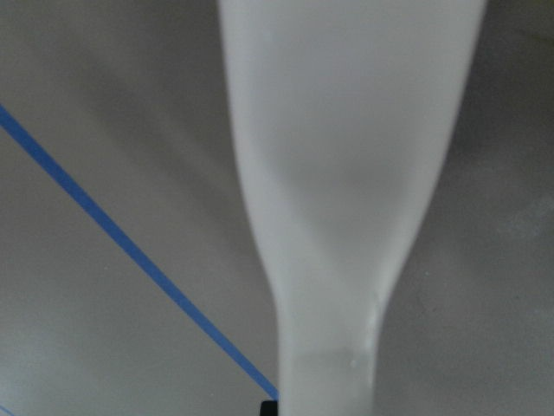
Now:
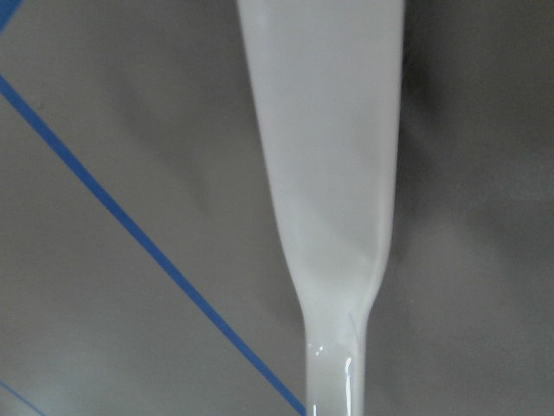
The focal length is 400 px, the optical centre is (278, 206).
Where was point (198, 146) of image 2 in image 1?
[142, 56]
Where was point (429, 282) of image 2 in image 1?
[452, 250]
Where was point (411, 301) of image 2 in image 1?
[425, 274]
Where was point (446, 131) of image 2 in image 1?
[509, 24]
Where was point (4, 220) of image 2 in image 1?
out of view
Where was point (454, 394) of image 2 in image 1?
[463, 384]
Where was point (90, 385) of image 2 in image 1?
[36, 368]
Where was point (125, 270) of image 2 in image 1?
[60, 235]
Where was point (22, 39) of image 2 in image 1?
out of view
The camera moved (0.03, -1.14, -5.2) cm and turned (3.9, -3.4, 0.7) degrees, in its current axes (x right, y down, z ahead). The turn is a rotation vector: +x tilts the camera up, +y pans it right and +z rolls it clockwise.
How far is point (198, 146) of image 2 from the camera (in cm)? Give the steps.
Match in image 1: (142, 56)
Lens distortion: small
Without the rotation = (142, 56) rotated by (-3.9, 3.4, -0.7) degrees = (169, 90)
Disparity in y = 90 − 146 = -56 px
Pixels from centre = 90 − 206 = -116 px
Depth = (focal length × move down − pixels from centre × move ahead) / disparity = (400 × (-1.14) − (-116) × (-5.2)) / (-56) = (-456 − 603.2) / (-56) = -1059.2 / (-56) = 18.9 cm
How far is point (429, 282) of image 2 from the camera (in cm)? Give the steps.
Match in image 1: (452, 250)
Lens distortion: small
Without the rotation = (452, 250) rotated by (-3.9, 3.4, -0.7) degrees = (484, 277)
Disparity in x = 484 − 429 = 55 px
Pixels from centre = 484 − 278 = 206 px
Depth = (focal length × move right − pixels from centre × move ahead) / disparity = (400 × 0.03 − 206 × (-5.2)) / 55 = (12 − (-1071.2)) / 55 = 1083.2 / 55 = 19.7 cm
